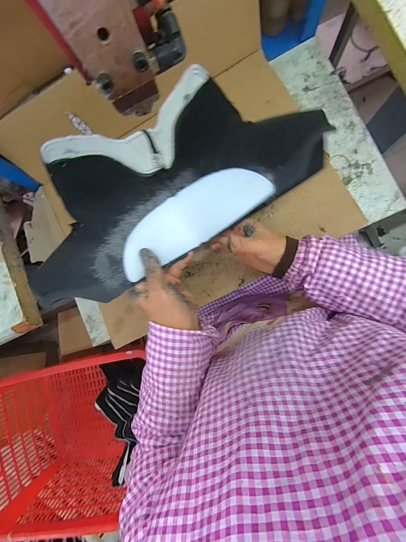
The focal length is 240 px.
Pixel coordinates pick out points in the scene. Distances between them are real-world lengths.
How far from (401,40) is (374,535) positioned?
582 mm

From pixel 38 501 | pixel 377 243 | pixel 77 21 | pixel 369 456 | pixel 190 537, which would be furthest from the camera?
pixel 377 243

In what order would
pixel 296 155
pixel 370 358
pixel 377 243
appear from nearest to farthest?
pixel 370 358 → pixel 296 155 → pixel 377 243

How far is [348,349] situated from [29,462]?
3.447 feet

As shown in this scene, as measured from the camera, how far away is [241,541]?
0.142 m

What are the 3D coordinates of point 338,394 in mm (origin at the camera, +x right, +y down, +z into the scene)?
(118, 107, 207)

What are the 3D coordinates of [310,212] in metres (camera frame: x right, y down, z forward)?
(0.196, -0.106, 0.432)

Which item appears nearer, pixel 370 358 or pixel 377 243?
pixel 370 358

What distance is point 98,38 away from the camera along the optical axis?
12.1cm

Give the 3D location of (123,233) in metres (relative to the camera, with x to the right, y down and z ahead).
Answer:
(-0.102, -0.048, 0.305)

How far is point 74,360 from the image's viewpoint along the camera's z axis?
89.5cm

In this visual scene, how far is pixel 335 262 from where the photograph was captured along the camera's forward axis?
0.302 meters

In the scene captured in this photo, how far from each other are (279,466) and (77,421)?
97.4 centimetres

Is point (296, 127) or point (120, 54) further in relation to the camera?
point (296, 127)

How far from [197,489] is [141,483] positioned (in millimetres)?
130

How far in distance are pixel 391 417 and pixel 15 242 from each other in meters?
0.668

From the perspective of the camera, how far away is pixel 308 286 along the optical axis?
320 millimetres

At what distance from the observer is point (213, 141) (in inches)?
12.09

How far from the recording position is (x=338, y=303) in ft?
1.035

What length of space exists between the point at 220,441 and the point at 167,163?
32.7 centimetres

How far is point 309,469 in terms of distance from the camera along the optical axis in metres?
0.162

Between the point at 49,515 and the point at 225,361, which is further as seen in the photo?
the point at 49,515

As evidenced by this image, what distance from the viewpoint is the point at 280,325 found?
0.307m
